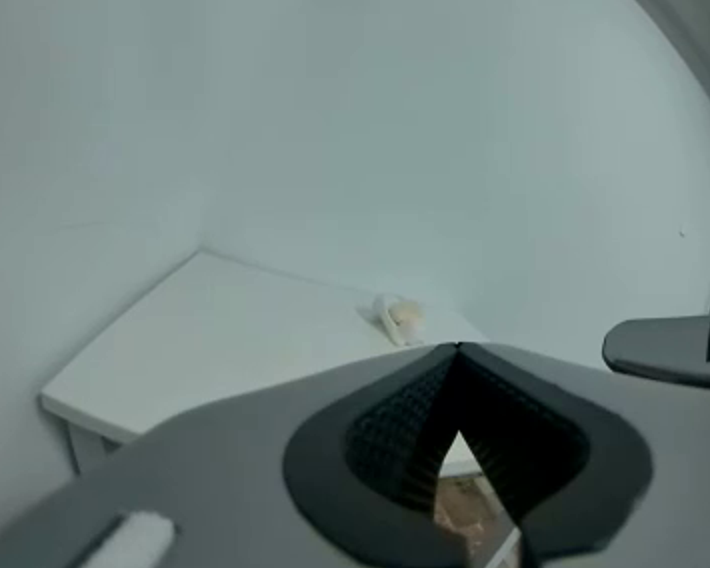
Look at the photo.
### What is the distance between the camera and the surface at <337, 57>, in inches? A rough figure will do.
28 in.

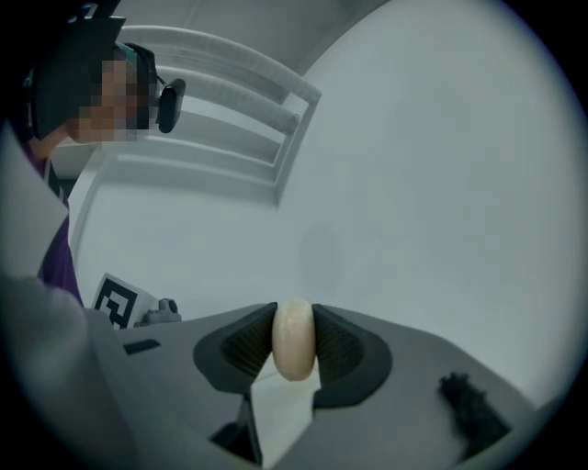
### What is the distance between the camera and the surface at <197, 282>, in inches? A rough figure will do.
18 in.

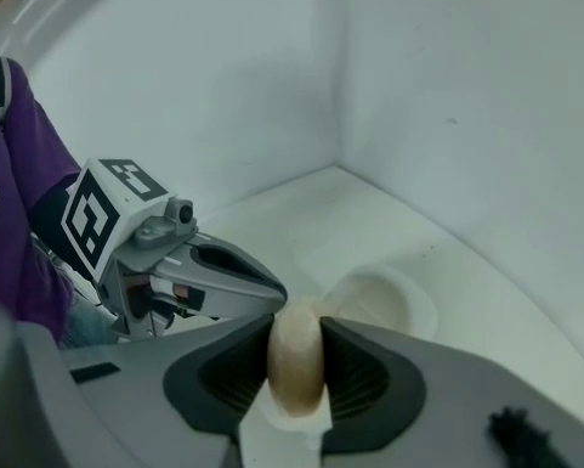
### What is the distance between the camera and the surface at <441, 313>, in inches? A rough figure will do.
6 in.

